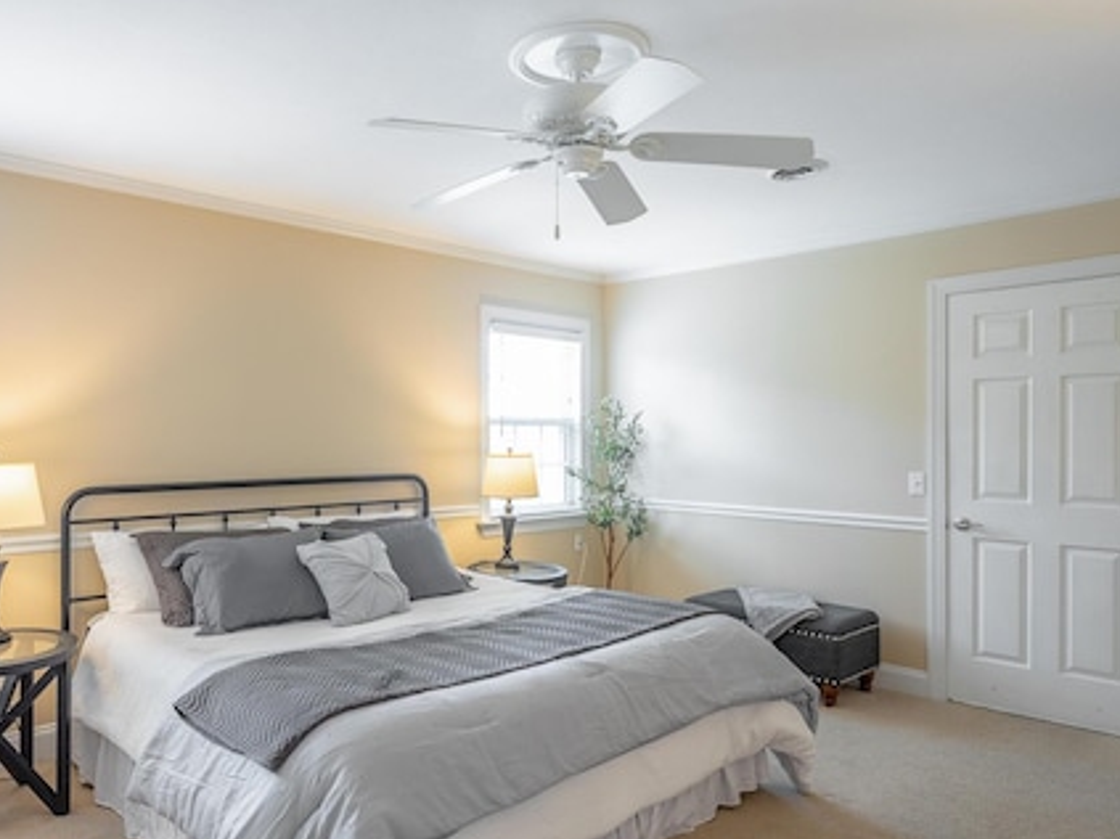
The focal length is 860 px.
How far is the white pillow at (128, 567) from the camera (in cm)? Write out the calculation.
Opposite edges: (114, 530), (135, 613)
Physical size ≈ 36.7 cm
Size in the image = sqrt((135 - 114)^2 + (613 - 530)^2) = 86 px
Distance from the camera = focal length * physical size / size in the image = 860 * 36.7 / 86 = 367.0 cm
